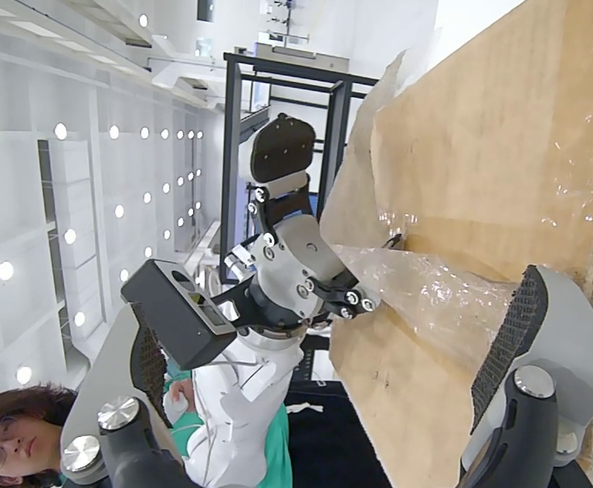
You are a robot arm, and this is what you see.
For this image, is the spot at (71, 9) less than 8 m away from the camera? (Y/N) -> Y
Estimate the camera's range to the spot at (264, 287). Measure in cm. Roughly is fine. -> 30 cm
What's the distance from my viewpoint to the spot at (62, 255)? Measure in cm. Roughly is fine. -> 550 cm
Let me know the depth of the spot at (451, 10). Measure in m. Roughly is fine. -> 0.51 m
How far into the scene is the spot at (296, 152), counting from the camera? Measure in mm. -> 262 mm
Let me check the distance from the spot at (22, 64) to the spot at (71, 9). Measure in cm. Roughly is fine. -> 117 cm
